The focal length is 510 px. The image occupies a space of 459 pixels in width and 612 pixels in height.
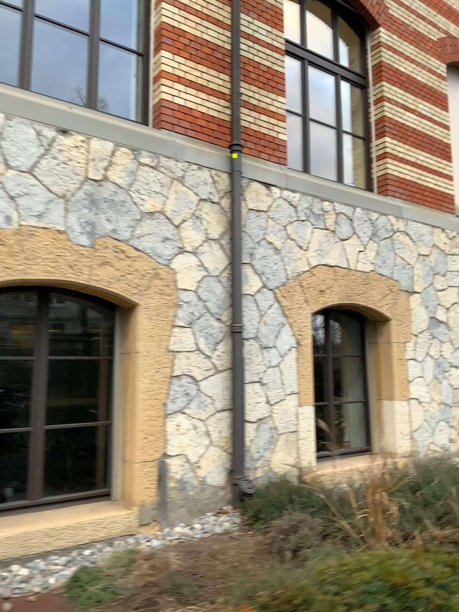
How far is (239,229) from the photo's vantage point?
15.9 feet

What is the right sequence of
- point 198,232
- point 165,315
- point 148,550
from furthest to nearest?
point 198,232, point 165,315, point 148,550

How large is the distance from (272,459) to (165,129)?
329cm

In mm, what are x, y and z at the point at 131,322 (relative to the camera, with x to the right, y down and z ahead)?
(-816, 196, 4273)

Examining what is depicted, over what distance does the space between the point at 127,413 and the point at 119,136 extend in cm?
234

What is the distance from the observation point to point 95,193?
4.13 metres

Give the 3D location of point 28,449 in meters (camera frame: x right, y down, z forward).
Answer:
(-1.56, 1.17, 3.97)

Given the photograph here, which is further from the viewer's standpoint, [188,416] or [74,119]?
[188,416]

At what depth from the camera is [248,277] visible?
4.91 m

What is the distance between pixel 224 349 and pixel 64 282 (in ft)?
5.13

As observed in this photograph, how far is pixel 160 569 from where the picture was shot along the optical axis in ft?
10.9

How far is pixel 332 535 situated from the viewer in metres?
3.61

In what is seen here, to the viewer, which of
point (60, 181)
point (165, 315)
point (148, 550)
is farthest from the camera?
point (165, 315)

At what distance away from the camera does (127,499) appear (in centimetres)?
414

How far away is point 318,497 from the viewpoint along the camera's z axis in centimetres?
383

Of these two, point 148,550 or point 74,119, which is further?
point 74,119

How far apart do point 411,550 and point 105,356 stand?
3242 mm

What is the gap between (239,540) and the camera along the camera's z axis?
12.4 feet

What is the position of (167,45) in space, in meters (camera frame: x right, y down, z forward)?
(-0.58, -2.41, 4.82)

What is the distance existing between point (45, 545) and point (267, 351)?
2508 millimetres

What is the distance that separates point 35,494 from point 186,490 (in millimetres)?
1195

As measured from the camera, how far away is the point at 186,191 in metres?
4.64
